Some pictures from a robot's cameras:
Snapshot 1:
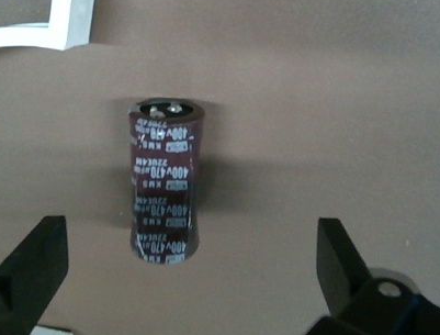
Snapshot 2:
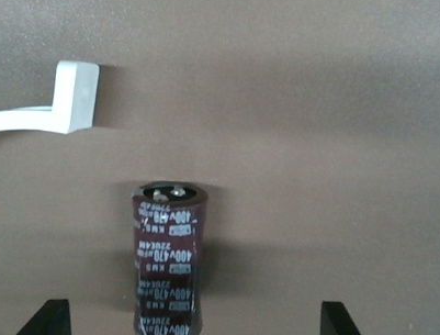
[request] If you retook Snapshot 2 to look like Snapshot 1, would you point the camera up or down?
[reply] down
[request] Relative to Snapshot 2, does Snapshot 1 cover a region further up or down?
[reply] down
